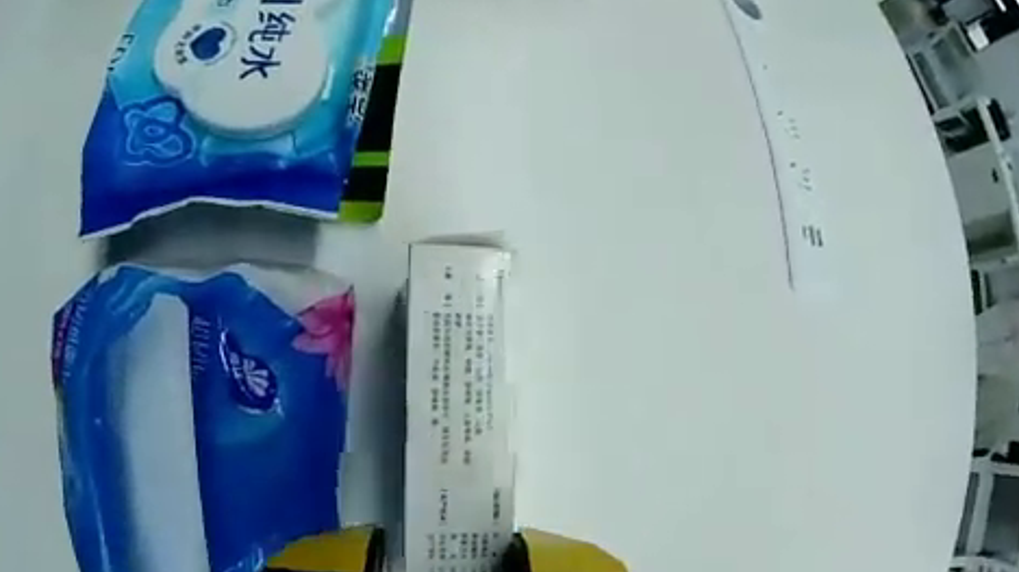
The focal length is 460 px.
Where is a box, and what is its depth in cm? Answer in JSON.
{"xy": [459, 462], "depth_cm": 10.6}
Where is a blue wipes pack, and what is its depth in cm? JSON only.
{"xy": [242, 66], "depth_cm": 13.5}
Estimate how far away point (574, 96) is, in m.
0.20
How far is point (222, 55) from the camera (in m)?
0.13
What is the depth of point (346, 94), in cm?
14.0
